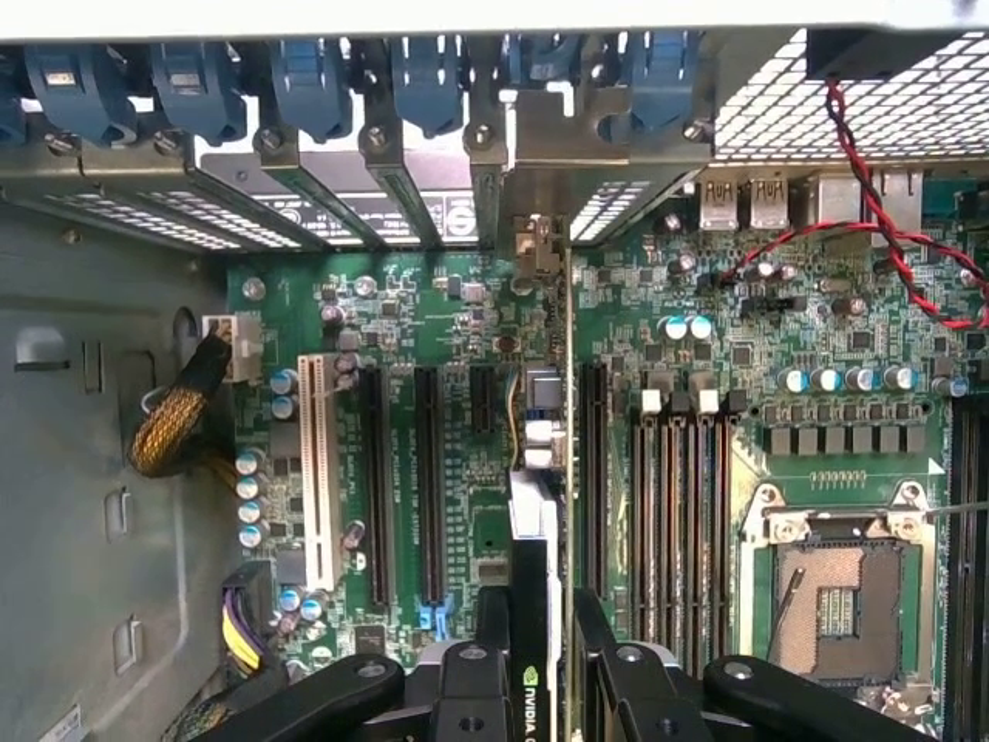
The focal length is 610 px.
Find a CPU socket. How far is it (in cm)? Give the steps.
Position in the image: (835, 594)
Edges: (739, 589), (934, 589)
Span in pixels = 934 − 739 = 195 px
True span ≈ 7.7 cm
Depth = focal length × true span ÷ span in pixels = 610 × 7.7 ÷ 195 = 24.1 cm
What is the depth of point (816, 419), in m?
0.230
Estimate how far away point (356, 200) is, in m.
0.153
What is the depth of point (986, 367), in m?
0.228
